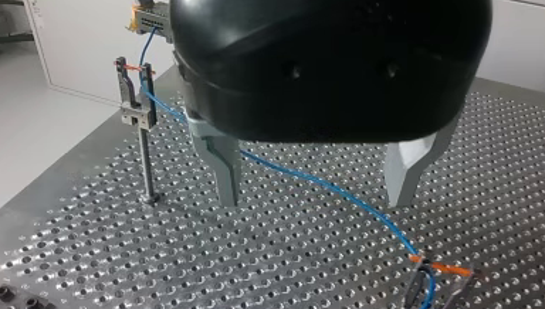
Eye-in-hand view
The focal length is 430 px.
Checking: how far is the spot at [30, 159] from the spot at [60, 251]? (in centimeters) approx 132.2 centimeters
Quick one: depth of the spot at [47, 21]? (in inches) Maybe 67.3 inches.
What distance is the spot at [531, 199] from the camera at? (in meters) Approximately 0.551 meters.
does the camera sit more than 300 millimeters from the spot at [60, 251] Yep
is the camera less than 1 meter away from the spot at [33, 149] Nope
